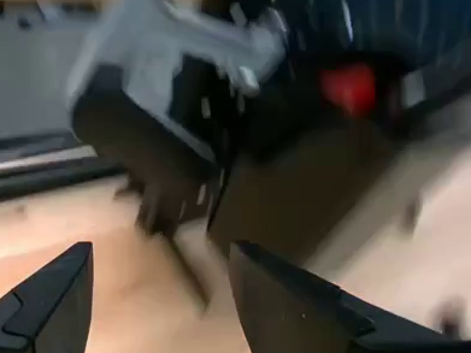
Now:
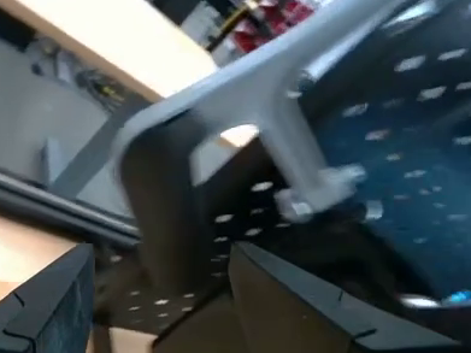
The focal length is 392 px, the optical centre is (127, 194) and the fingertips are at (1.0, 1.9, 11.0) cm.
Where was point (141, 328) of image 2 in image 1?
[196, 216]
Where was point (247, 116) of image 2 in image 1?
[152, 39]
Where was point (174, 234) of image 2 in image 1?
[161, 151]
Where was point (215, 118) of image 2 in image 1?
[123, 56]
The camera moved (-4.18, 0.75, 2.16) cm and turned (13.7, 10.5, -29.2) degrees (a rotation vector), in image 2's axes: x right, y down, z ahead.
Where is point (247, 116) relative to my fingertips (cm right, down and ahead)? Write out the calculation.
Match in image 1: (152, 39)
Lens distortion: small
Without the rotation = (152, 39) rotated by (-13.7, -10.5, 29.2) degrees = (129, 149)
Disparity in x = 129 - 247 = -118 px
Pixels from centre = 129 - 127 = 2 px
Depth = (focal length * move right - pixels from centre * move ahead) / disparity = (392 * (-4.18) - 2 * 2.16) / (-118) = (-1638.56 - 4.32) / (-118) = -1642.88 / (-118) = 13.9 cm
Right of the camera = (x - centre x) * depth / focal length = (247 - 127) * 13.9 / 392 = 4.3 cm
Down from the camera = (y - centre y) * depth / focal length = (116 - 194) * 13.9 / 392 = -2.8 cm
From the fingertips = (right, down, depth) - fingertips = (4.3, -2.8, 13.9) - (1.0, 1.9, 11.0) = (3.3, -4.7, 2.9) cm
Between the fingers? no
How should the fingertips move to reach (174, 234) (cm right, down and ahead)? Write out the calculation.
Match in image 1: (161, 151)
Lens distortion: small
Without the rotation = (161, 151) rotated by (-13.7, -10.5, 29.2) degrees = (85, 245)
Disparity in x = 85 - 174 = -89 px
Pixels from centre = 85 - 127 = -42 px
Depth = (focal length * move right - pixels from centre * move ahead) / disparity = (392 * (-4.18) - (-42) * 2.16) / (-89) = (-1638.56 - (-90.72)) / (-89) = -1547.84 / (-89) = 17.4 cm
Right of the camera = (x - centre x) * depth / focal length = (174 - 127) * 17.4 / 392 = 2.1 cm
Down from the camera = (y - centre y) * depth / focal length = (234 - 194) * 17.4 / 392 = 1.8 cm
From the fingertips = (right, down, depth) - fingertips = (2.1, 1.8, 17.4) - (1.0, 1.9, 11.0) = (1.1, -0.1, 6.4) cm
Between the fingers? no
